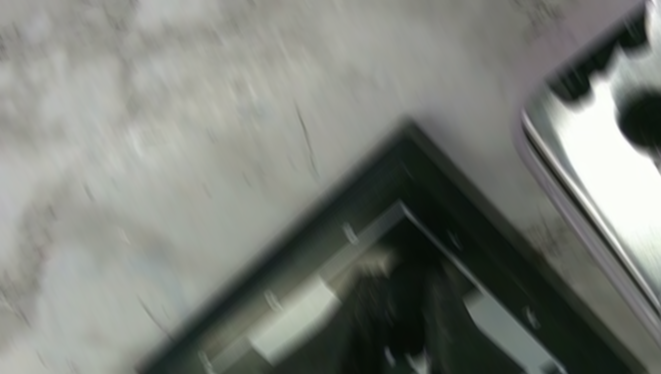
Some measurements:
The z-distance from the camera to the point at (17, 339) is 22.5 cm.
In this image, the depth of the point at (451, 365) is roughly 8.4 cm.
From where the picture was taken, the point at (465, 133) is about 16.5 cm away.
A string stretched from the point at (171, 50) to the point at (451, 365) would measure 12.6 cm.
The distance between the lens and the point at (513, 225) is 17.0 cm.
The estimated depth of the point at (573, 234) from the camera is 16.7 cm.
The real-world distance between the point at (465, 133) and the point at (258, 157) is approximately 6.0 cm.
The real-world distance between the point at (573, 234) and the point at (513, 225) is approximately 1.8 cm.
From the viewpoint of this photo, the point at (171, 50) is 17.7 cm away.
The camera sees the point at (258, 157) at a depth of 18.2 cm.
